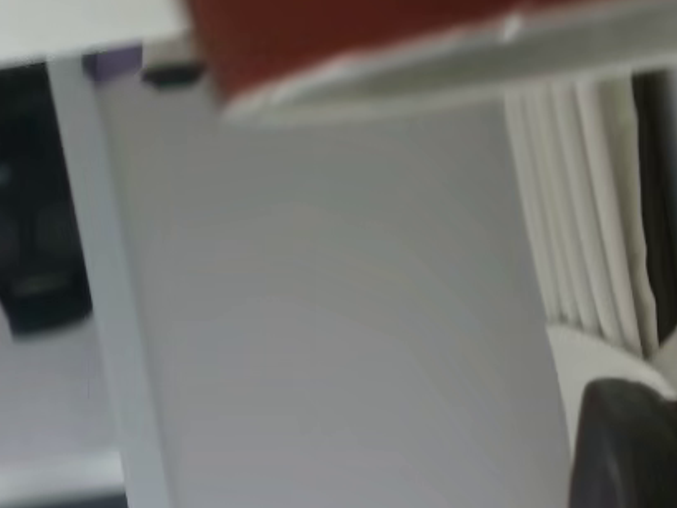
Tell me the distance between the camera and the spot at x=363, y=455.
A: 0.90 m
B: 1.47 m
B: 1.47 m
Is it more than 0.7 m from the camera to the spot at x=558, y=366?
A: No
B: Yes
B: Yes
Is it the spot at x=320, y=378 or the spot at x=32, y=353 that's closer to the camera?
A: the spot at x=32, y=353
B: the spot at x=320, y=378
B: the spot at x=320, y=378
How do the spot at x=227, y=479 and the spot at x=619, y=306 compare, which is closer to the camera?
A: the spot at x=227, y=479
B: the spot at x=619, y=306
B: the spot at x=619, y=306
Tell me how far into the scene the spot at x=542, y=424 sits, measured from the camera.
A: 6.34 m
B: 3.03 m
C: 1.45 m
C: 1.45 m
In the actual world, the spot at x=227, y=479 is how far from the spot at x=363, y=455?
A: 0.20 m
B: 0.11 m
A: 0.20 m
